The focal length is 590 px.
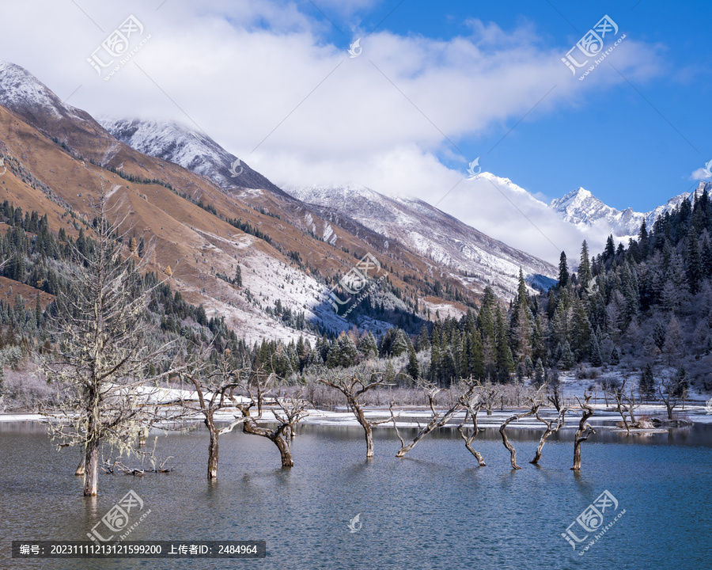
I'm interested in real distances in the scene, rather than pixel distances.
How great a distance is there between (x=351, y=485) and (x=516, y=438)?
36.5 metres

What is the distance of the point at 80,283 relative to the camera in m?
33.3

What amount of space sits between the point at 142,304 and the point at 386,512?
690 inches

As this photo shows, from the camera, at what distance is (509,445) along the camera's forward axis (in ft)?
153

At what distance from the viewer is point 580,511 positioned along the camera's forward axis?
32938 mm

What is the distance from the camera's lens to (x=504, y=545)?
26438 mm

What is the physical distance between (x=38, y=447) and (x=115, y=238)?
3758 centimetres

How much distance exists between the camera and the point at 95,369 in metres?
30.9

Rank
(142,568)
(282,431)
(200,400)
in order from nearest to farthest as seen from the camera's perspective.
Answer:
(142,568) → (200,400) → (282,431)

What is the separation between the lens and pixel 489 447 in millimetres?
61094

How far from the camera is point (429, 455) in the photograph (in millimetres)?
55625

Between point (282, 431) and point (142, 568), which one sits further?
point (282, 431)

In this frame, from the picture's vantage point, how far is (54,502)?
106 ft

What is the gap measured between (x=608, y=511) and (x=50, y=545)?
28152mm

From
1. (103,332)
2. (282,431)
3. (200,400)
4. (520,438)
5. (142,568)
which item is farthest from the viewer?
(520,438)

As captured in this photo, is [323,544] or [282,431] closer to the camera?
[323,544]

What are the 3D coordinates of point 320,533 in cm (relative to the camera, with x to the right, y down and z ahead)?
(-171, 1178, 2803)

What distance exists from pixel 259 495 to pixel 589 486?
72.2ft

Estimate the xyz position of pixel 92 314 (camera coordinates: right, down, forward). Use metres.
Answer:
(-14.41, 1.62, 32.25)

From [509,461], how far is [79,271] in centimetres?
3713

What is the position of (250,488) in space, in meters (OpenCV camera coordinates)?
(-6.84, 13.20, 38.25)

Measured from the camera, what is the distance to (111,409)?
30.6 meters

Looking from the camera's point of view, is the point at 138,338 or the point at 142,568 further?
the point at 138,338
